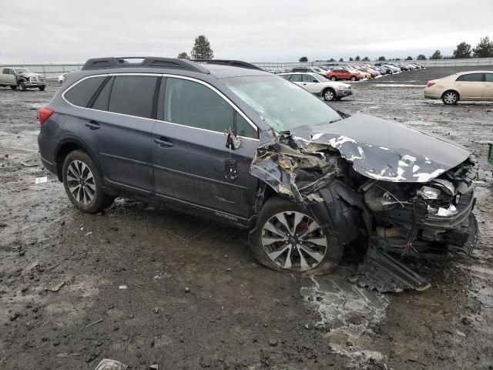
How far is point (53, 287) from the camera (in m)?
3.662
